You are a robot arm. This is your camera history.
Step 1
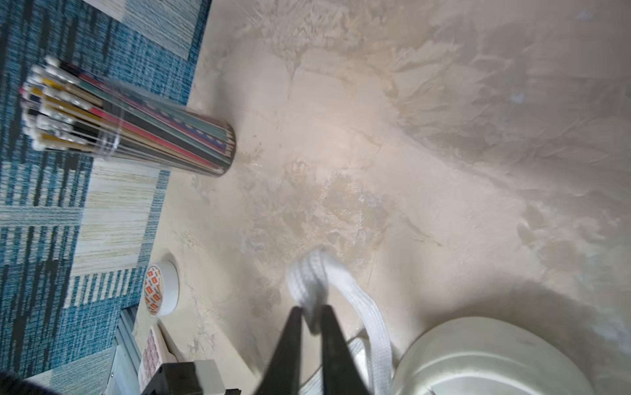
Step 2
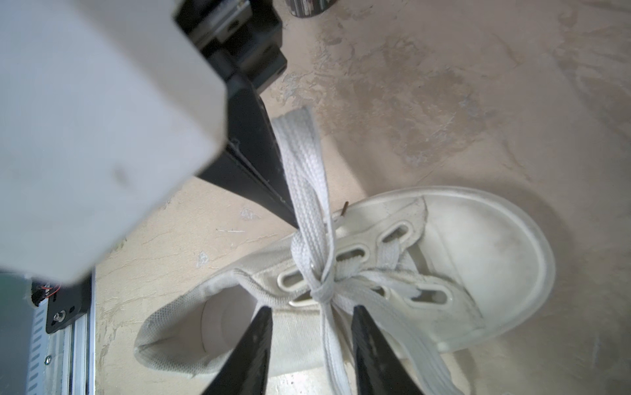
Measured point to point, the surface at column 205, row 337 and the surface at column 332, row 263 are fourteen centimetres apart.
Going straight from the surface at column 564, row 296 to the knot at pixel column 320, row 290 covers fifteen centimetres.
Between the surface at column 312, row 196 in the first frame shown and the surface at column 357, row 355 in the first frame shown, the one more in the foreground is the surface at column 357, row 355 in the first frame shown.
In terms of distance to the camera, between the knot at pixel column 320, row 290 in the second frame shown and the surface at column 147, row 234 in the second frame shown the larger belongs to the surface at column 147, row 234 in the second frame shown.
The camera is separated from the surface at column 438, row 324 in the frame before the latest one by eighteen centimetres.
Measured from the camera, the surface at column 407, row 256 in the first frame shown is nineteen centimetres away.
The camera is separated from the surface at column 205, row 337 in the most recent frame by eighteen centimetres.
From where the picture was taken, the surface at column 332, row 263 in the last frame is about eleven centimetres away.
